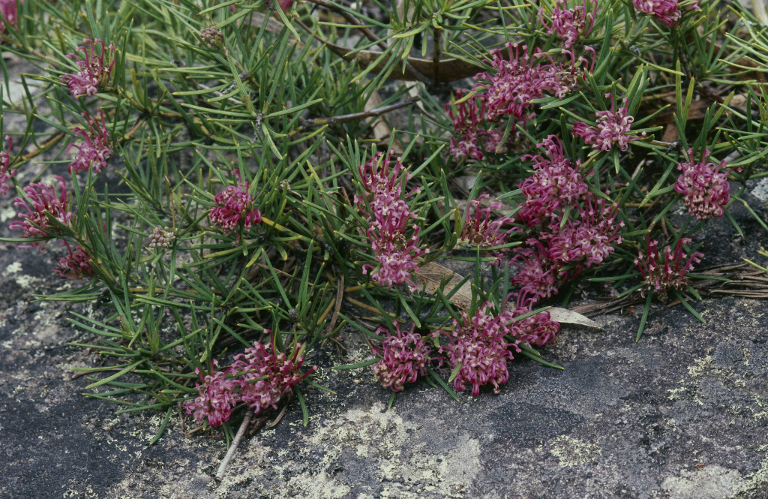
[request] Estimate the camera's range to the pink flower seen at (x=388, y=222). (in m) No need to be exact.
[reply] That's 0.42 m.
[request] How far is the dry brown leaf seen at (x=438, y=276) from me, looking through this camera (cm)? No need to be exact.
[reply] That's 48 cm.
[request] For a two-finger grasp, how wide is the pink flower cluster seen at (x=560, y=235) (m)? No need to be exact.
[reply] Close to 0.05 m.
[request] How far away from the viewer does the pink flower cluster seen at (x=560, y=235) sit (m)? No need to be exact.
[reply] The pink flower cluster seen at (x=560, y=235) sits about 0.44 m away.
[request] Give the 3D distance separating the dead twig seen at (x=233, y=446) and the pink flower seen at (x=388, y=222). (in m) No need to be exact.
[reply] Estimated: 0.13 m.
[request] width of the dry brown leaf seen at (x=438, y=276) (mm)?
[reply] Just about 17 mm.
